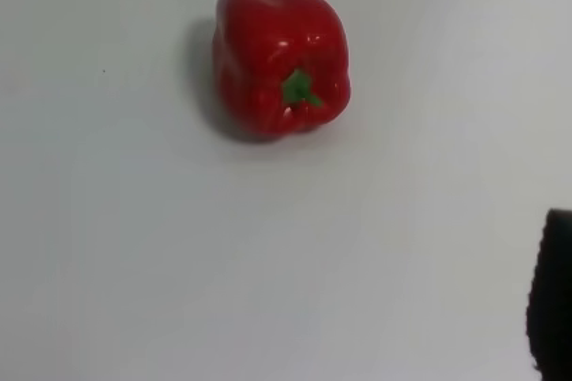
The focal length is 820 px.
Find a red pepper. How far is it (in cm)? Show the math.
Position in the image: (281, 59)
Opposite edges: (214, 64), (346, 53)
Size in the image = √((346 − 214)² + (64 − 53)²) = 132 px
Actual size ≈ 7.1 cm
Depth = focal length × actual size ÷ size in the image = 820 × 7.1 ÷ 132 = 44.1 cm
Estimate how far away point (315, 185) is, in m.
0.436
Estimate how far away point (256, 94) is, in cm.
42.7
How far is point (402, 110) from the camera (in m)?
0.468
